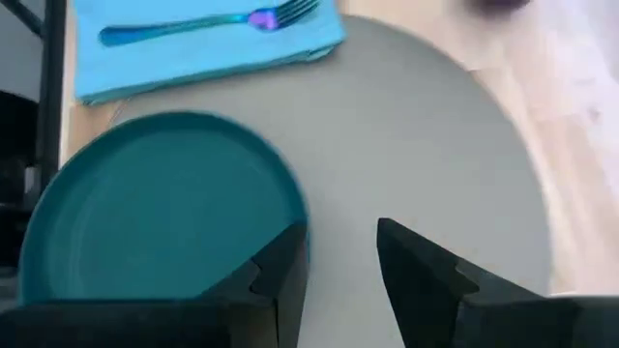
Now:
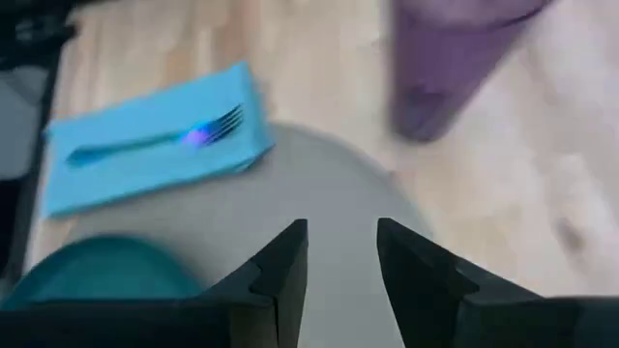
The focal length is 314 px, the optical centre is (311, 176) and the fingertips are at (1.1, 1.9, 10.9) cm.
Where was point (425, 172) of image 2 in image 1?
[510, 66]
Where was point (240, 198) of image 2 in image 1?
[312, 92]
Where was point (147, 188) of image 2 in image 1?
[204, 73]
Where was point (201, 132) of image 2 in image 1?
[264, 16]
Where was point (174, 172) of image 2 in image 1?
[238, 56]
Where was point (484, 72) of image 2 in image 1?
out of view
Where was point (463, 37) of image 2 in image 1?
out of view
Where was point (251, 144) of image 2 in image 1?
[332, 28]
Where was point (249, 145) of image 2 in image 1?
[328, 29]
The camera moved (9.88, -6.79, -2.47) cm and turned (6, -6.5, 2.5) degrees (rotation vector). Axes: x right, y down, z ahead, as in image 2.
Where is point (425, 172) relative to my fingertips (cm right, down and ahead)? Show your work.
Match in image 1: (510, 66)
Lens distortion: small
Without the rotation = (510, 66) rotated by (-6, 6.5, -2.5) degrees = (551, 85)
Disparity in x = 551 - 425 = 126 px
Pixels from centre = 551 - 311 = 240 px
Depth = (focal length × move right - pixels from centre × move ahead) / disparity = (314 × 9.88 - 240 × (-2.47)) / 126 = (3102.32 - (-592.8)) / 126 = 3695.12 / 126 = 29.3 cm
Right of the camera = (x - centre x) × depth / focal length = (425 - 311) × 29.3 / 314 = 10.6 cm
Down from the camera = (y - centre y) × depth / focal length = (172 - 176) × 29.3 / 314 = -0.4 cm
Offset = (right, down, depth) - fingertips = (10.6, -0.4, 29.3) - (1.1, 1.9, 10.9) = (9.5, -2.3, 18.4) cm
Between the fingers? no
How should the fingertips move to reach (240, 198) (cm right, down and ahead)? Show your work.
Match in image 1: (312, 92)
Lens distortion: small
Without the rotation = (312, 92) rotated by (-6, 6.5, -2.5) degrees = (344, 125)
Disparity in x = 344 - 240 = 104 px
Pixels from centre = 344 - 311 = 33 px
Depth = (focal length × move right - pixels from centre × move ahead) / disparity = (314 × 9.88 - 33 × (-2.47)) / 104 = (3102.32 - (-81.51)) / 104 = 3183.83 / 104 = 30.6 cm
Right of the camera = (x - centre x) × depth / focal length = (240 - 311) × 30.6 / 314 = -6.9 cm
Down from the camera = (y - centre y) × depth / focal length = (198 - 176) × 30.6 / 314 = 2.1 cm
Offset = (right, down, depth) - fingertips = (-6.9, 2.1, 30.6) - (1.1, 1.9, 10.9) = (-8.0, 0.2, 19.7) cm
Between the fingers? no
